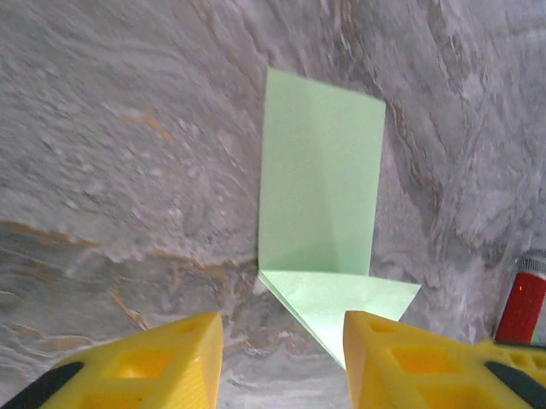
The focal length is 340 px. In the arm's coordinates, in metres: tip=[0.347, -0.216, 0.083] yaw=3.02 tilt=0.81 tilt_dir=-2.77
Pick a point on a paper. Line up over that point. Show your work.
Paper: at (320, 187)
Going straight down, the gripper lands at: (176, 276)
Offset right in the picture: about 0.088 m
Offset up in the picture: about 0.035 m
Picture right, in the arm's axes = (cos(yaw), sin(yaw)) = (cos(3.02), sin(3.02)) = (-0.993, 0.121)
Picture up, in the arm's axes = (-sin(yaw), cos(yaw)) = (-0.121, -0.993)
Move = offset right * picture right + offset up * picture up = 0.088 * (-0.993, 0.121) + 0.035 * (-0.121, -0.993) = (-0.092, -0.024) m
Goal = tip + move = (0.347, -0.216) + (-0.092, -0.024) = (0.255, -0.240) m
Distance to move = sqrt((-0.092)^2 + (-0.024)^2) = 0.095 m
Lined up to begin with (within 0.02 m)? 0.095 >= 0.02, so no
